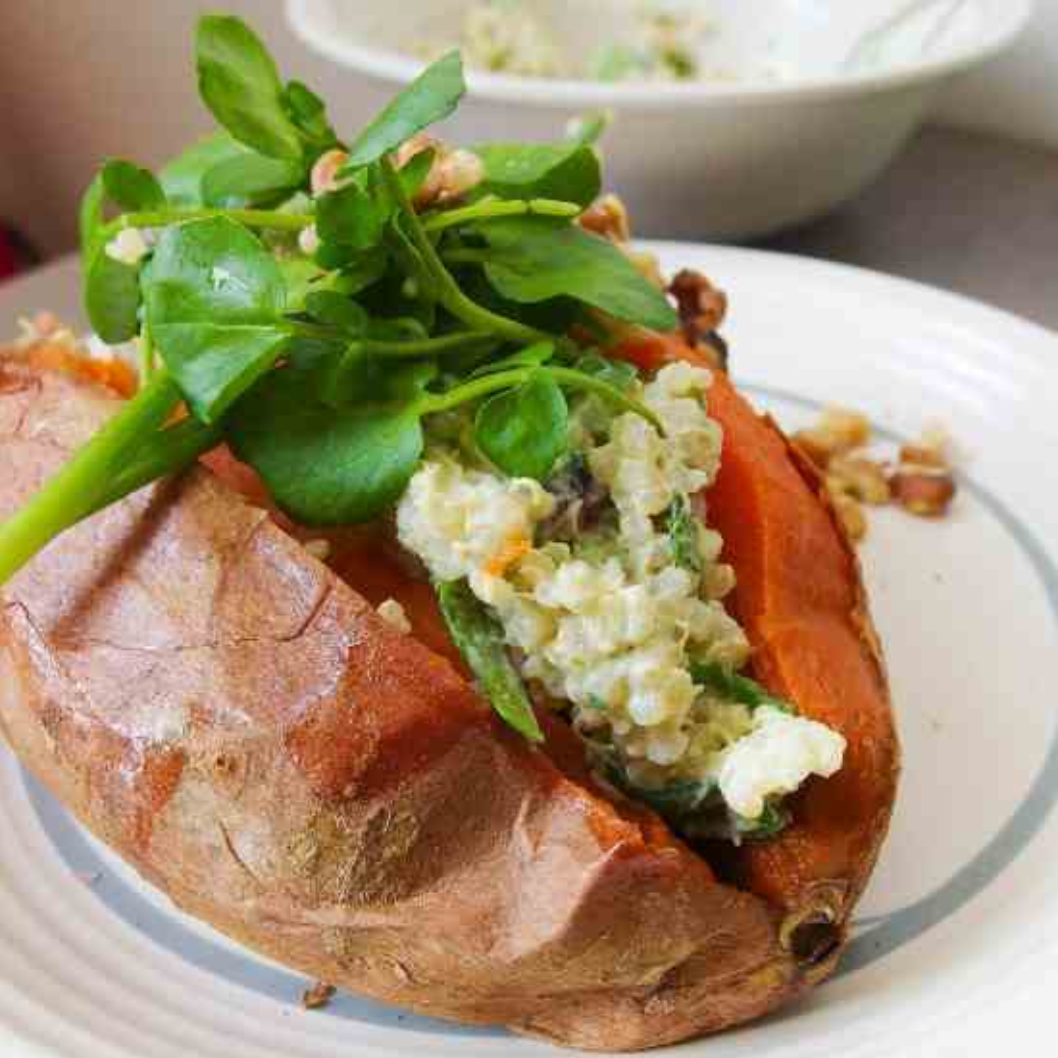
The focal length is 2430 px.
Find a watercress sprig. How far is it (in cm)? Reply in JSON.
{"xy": [320, 314], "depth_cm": 28.4}
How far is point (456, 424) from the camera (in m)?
0.294
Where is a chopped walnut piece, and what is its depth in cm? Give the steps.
Pixel: (701, 314)
Edges: (685, 270), (722, 370)
Apparent span = √((722 − 685)² + (370 − 270)²) = 107 px
True span ≈ 1.6 cm
Distance = focal length × true span ÷ apparent span = 2430 × 1.6 ÷ 107 = 36.3 cm
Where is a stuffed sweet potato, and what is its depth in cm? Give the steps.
Pixel: (420, 587)
Edges: (89, 256), (820, 980)
Apparent span = √((820 − 89)² + (980 − 256)²) = 1029 px
True span ≈ 12.1 cm
Distance = focal length × true span ÷ apparent span = 2430 × 12.1 ÷ 1029 = 28.6 cm
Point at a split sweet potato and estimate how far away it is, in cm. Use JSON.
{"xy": [395, 743], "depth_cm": 27.4}
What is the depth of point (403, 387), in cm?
29.0
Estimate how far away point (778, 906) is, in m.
0.283
